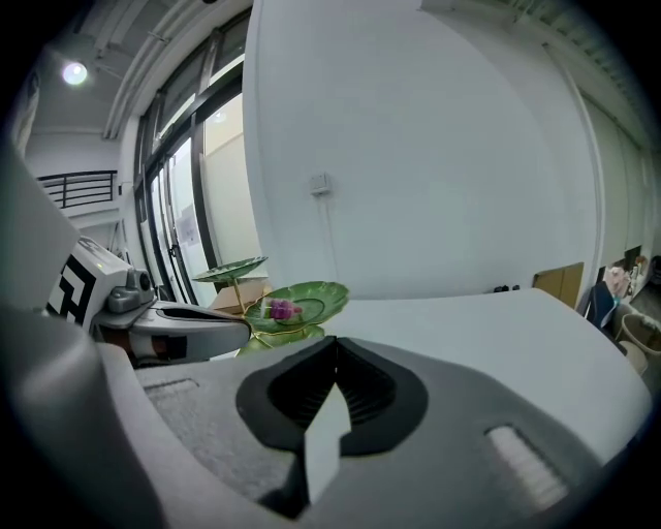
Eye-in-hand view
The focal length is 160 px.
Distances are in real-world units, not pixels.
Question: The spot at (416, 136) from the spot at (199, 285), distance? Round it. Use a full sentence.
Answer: The 3D distance between the spot at (416, 136) and the spot at (199, 285) comes to 93 inches.

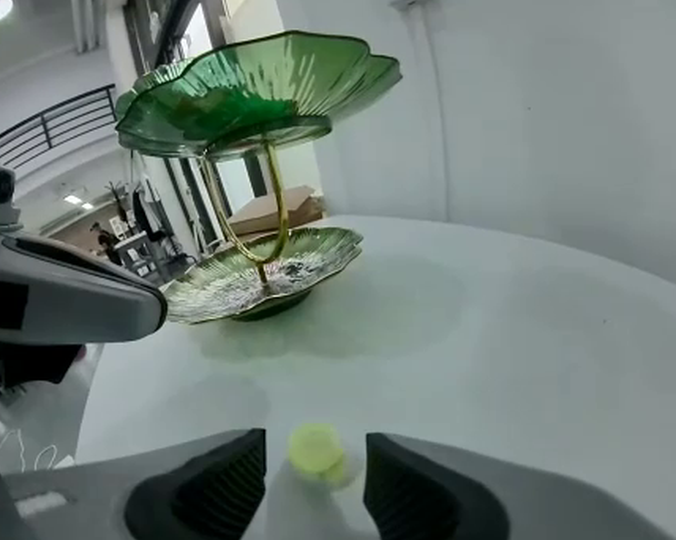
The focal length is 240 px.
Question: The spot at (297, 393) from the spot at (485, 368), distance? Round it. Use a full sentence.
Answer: The 3D distance between the spot at (297, 393) and the spot at (485, 368) comes to 5 inches.

